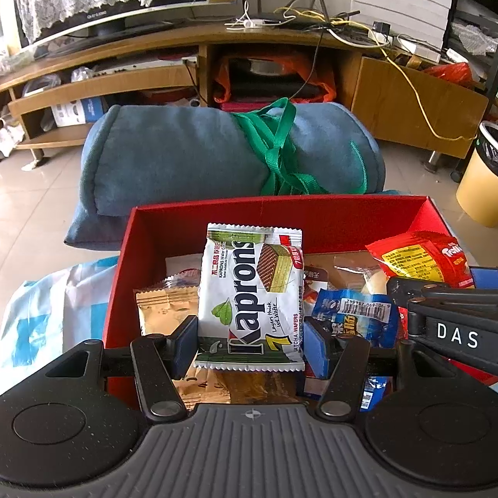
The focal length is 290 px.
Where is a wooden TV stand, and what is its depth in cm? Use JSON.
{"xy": [372, 89], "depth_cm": 61.2}
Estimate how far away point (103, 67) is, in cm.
60.4
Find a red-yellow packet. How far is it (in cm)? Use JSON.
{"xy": [432, 256], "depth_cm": 16.4}
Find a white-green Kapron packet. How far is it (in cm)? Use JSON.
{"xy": [249, 314], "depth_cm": 14.5}
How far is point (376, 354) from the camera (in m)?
0.09
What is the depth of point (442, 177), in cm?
86.2
